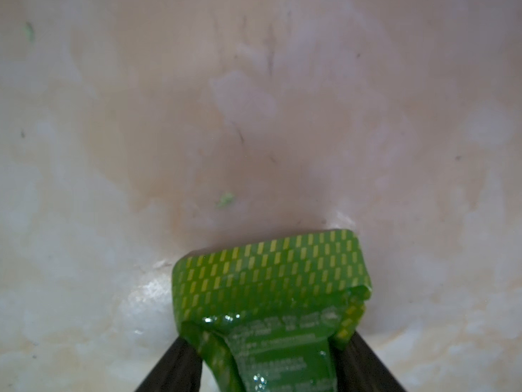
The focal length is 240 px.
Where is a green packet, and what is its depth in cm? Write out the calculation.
Pixel: (269, 300)
Endpoints: (194, 346), (358, 323)
Span in the image = √((358 - 194)² + (346 - 323)²) = 166 px
True span ≈ 5.1 cm
Distance from the camera = focal length · true span / span in the image = 240 · 5.1 / 166 = 7.4 cm
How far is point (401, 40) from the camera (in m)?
0.074
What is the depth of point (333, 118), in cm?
7.9
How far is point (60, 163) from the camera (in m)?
0.079
